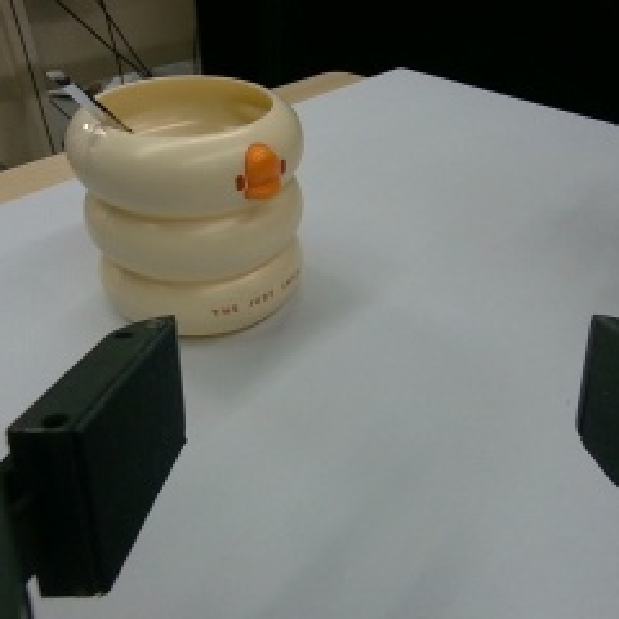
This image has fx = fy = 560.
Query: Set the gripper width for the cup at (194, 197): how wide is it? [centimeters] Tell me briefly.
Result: The estimated width of the cup at (194, 197) is 9.7 cm.
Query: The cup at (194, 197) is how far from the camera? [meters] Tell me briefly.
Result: The estimated depth of the cup at (194, 197) from the camera is 0.219 m.
